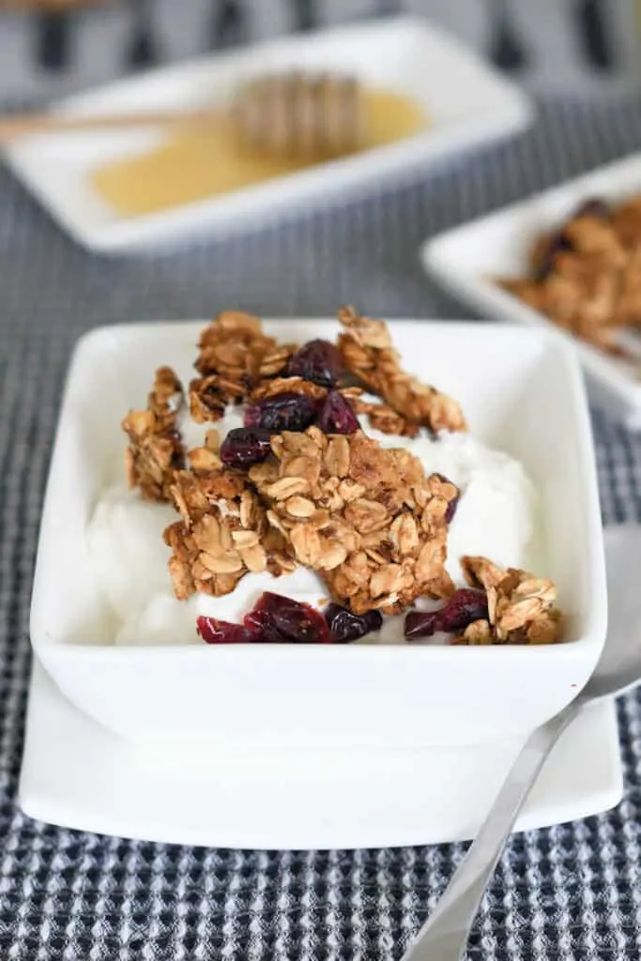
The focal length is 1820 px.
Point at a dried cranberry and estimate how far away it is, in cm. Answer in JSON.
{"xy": [286, 621], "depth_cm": 35.9}
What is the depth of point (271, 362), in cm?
39.3
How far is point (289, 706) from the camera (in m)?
0.356
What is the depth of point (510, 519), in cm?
38.7
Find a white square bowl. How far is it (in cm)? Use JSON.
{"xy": [327, 678], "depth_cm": 34.8}
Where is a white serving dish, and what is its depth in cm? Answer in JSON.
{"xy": [297, 784], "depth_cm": 36.7}
